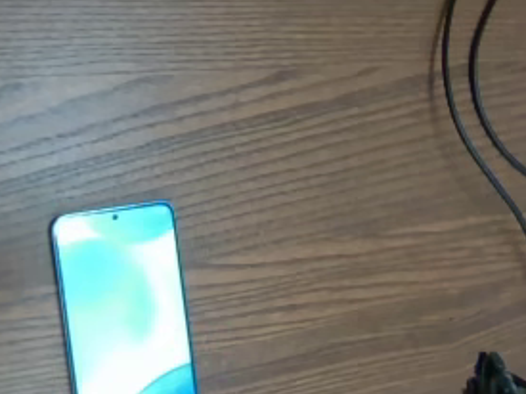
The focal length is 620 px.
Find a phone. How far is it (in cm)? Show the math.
Pixel: (117, 243)
Edge pixels: (67, 350), (188, 333)
Size in the image = √((188 - 67)² + (350 - 333)²) = 122 px
Actual size ≈ 7.4 cm
Distance = focal length · actual size / size in the image = 620 · 7.4 / 122 = 37.6 cm
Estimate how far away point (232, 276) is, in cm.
40.4
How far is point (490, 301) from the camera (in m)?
0.483
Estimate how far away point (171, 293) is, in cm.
37.9
